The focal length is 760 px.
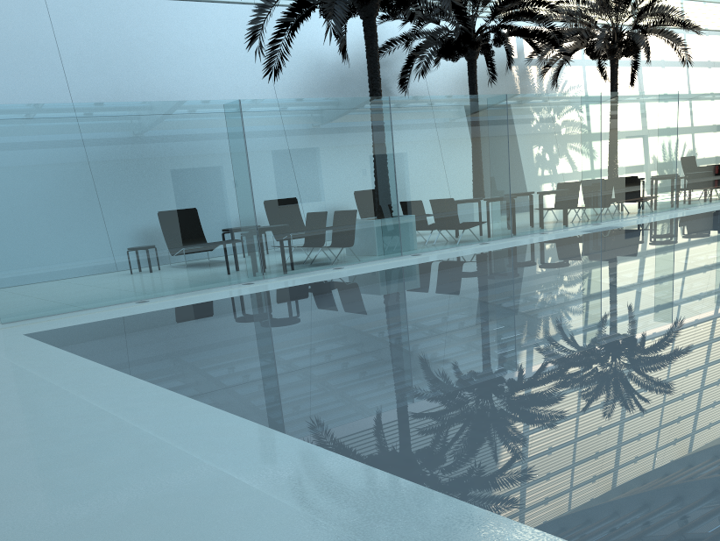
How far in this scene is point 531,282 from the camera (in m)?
9.46

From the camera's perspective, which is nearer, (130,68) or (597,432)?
(597,432)

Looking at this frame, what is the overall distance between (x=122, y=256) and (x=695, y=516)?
9.53 meters

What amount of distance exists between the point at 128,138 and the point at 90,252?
1656 millimetres

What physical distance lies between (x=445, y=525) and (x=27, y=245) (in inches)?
349

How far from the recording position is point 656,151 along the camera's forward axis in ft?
60.2

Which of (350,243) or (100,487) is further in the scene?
(350,243)

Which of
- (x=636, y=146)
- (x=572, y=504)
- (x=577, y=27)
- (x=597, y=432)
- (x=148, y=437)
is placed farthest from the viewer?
(x=577, y=27)

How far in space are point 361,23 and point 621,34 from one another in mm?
7523

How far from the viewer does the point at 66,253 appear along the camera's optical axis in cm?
1059

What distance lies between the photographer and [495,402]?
4556 millimetres

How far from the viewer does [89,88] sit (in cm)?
1757

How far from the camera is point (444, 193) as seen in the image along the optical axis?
47.8ft

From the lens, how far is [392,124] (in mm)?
13817

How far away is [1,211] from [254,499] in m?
8.18

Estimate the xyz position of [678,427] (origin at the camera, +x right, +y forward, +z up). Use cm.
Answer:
(162, 379, -78)

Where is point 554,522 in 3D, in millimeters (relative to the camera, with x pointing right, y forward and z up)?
(758, 2842, -965)

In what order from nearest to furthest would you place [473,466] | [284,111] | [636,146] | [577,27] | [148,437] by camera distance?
[473,466]
[148,437]
[284,111]
[636,146]
[577,27]

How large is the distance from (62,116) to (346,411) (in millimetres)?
7583

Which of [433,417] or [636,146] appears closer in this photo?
[433,417]

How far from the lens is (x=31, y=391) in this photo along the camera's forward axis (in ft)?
19.3

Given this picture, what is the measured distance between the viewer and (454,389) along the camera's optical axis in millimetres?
4923

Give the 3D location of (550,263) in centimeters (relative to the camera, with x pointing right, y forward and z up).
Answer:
(274, 1121, 9)
